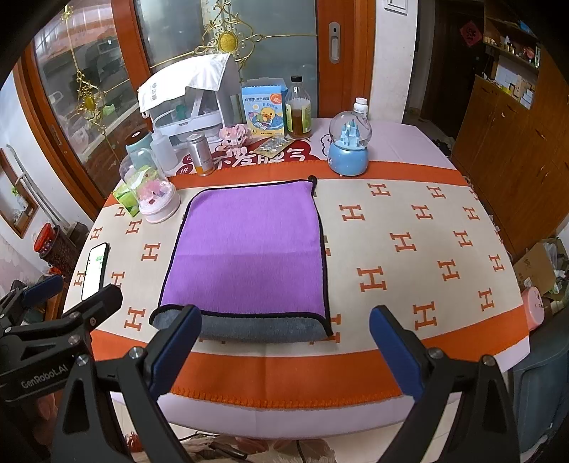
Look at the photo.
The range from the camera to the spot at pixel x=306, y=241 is 39.1 centimeters.
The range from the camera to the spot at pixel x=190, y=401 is 24.6 centimeters.
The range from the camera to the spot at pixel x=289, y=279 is 35.3 centimeters.
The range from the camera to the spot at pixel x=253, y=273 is 36.3 centimeters.
